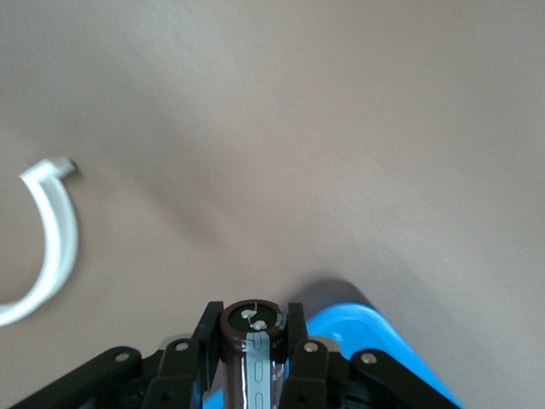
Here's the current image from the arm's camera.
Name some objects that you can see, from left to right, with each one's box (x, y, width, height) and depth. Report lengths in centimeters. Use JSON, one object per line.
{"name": "white curved plastic object", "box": [0, 158, 78, 168], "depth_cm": 24.9}
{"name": "blue plastic object", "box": [204, 303, 258, 106], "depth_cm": 29.4}

